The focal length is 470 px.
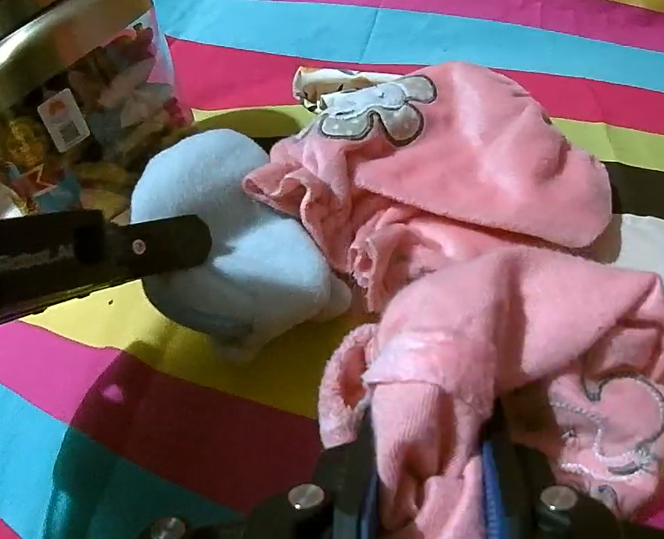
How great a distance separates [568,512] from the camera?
0.211ft

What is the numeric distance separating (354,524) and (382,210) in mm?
147

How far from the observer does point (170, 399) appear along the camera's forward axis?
19.1 cm

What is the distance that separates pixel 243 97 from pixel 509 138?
24.0 cm

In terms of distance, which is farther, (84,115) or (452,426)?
(84,115)

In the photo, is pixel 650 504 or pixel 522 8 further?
pixel 522 8

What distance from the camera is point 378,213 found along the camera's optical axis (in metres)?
0.200

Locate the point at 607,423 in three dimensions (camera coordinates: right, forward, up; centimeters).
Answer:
(7.0, 10.1, -4.0)

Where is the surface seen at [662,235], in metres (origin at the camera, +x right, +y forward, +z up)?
(0.154, 0.182, 0.018)

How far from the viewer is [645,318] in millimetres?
110

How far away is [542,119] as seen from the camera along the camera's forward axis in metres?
0.197

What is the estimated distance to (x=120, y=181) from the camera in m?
0.253

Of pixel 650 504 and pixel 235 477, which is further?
pixel 235 477

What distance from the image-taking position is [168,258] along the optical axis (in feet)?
0.520

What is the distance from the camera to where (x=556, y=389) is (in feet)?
0.345

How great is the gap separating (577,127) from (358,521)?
26.4cm

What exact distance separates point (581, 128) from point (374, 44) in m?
0.198

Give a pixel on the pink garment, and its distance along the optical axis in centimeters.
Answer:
(505, 345), 10.4 centimeters
